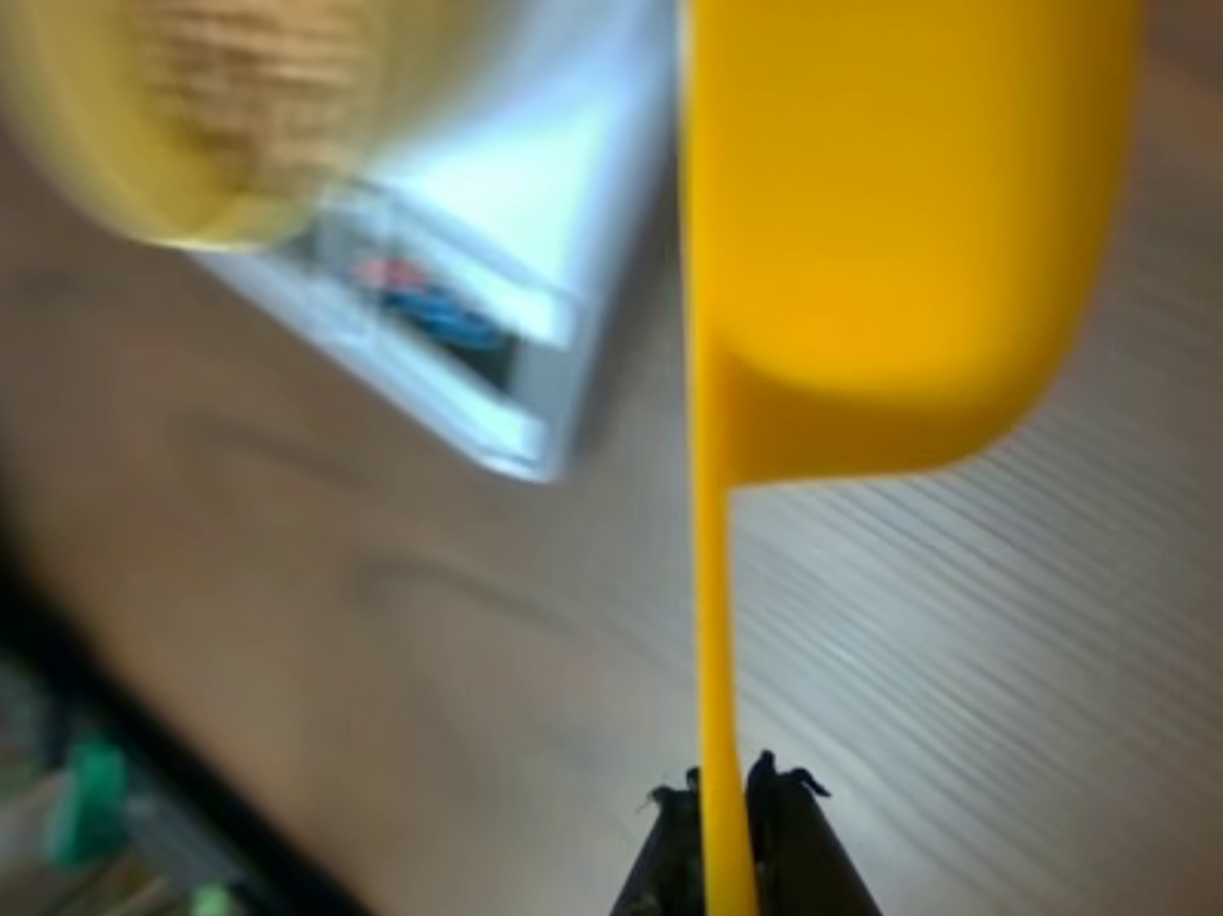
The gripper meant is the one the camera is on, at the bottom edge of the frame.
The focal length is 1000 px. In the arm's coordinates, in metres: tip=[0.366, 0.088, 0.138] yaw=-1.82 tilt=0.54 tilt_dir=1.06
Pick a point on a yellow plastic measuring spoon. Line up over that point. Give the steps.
Yellow plastic measuring spoon: pixel (918, 200)
Where the gripper would land: (1052, 497)
Error right in the picture ≈ 0.006 m (measured parallel to the ground, though from here the point appears left of the landing spot)
Error up in the picture ≈ 0.061 m
Picture right, in the arm's axes = (cos(yaw), sin(yaw)) = (cos(-1.82), sin(-1.82)) = (-0.247, -0.969)
Picture up, in the arm's axes = (-sin(yaw), cos(yaw)) = (0.969, -0.247)
Move = error right × picture right + error up × picture up = 0.006 × (-0.247, -0.969) + 0.061 × (0.969, -0.247) = (0.058, -0.021) m
Target = tip + move = (0.366, 0.088) + (0.058, -0.021) = (0.424, 0.067) m
Length of the move = √(0.058² + (-0.021)²) = 0.062 m
Lined up already (within 0.02 m)? 0.062 ≥ 0.02, so no
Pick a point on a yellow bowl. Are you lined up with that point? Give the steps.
Yellow bowl: pixel (203, 209)
Where the gripper would land: (1052, 497)
Error right in the picture ≈ -0.168 m
Error up in the picture ≈ 0.059 m
Picture right, in the arm's axes = (cos(yaw), sin(yaw)) = (cos(-1.82), sin(-1.82)) = (-0.247, -0.969)
Picture up, in the arm's axes = (-sin(yaw), cos(yaw)) = (0.969, -0.247)
Move = error right × picture right + error up × picture up = -0.168 × (-0.247, -0.969) + 0.059 × (0.969, -0.247) = (0.099, 0.148) m
Target = tip + move = (0.366, 0.088) + (0.099, 0.148) = (0.465, 0.236) m
Length of the move = √(0.099² + 0.148²) = 0.178 m
Lined up (within 0.02 m)? 0.178 ≥ 0.02, so no
